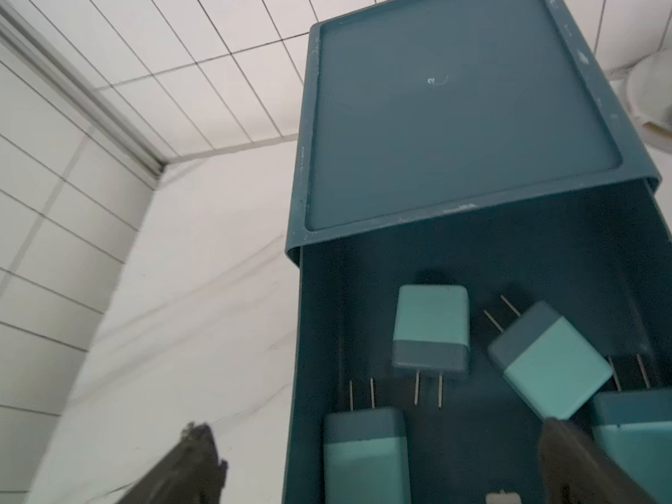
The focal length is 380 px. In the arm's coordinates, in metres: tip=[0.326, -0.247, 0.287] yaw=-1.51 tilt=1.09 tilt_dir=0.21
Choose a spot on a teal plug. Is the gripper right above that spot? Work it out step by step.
Teal plug: pixel (542, 330)
Where the gripper would land: (457, 478)
Error right in the picture ≈ 0.066 m
Error up in the picture ≈ 0.060 m
Picture right, in the arm's axes = (cos(yaw), sin(yaw)) = (cos(-1.51), sin(-1.51)) = (0.061, -0.998)
Picture up, in the arm's axes = (-sin(yaw), cos(yaw)) = (0.998, 0.061)
Move = error right × picture right + error up × picture up = 0.066 × (0.061, -0.998) + 0.060 × (0.998, 0.061) = (0.064, -0.062) m
Target = tip + move = (0.326, -0.247) + (0.064, -0.062) = (0.390, -0.309) m
Distance to move = √(0.064² + (-0.062)²) = 0.089 m
Lined up (within 0.02 m)? 0.089 ≥ 0.02, so no
